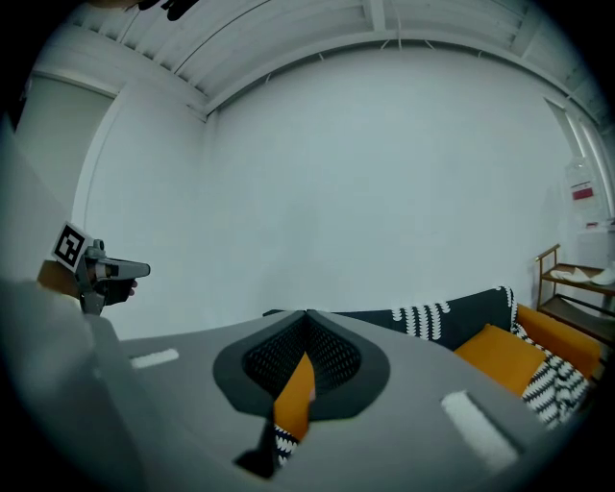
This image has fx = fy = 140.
Prompt: What's the distance to the spot at pixel (261, 258) from the camera position? Answer in cm.
Response: 95.5 cm

Prompt: Of the spot at pixel (377, 177) and the spot at pixel (318, 285), which one is farther from the camera?
Response: the spot at pixel (318, 285)

Prompt: camera distance: the spot at pixel (394, 218) less than the spot at pixel (333, 184)? (Y/N)
Response: Y

Prompt: Which is the closer of the two, the spot at pixel (381, 195) or the spot at pixel (321, 208)?
Response: the spot at pixel (381, 195)

Prompt: What's the as-the-crow-flies distance from the spot at pixel (321, 208) to the spot at pixel (261, 258)? Answer in cm.
Response: 52.1 cm

Prompt: Please give distance of the spot at pixel (394, 218) from the spot at pixel (318, 285). Answer in cm.
Response: 55.5 cm

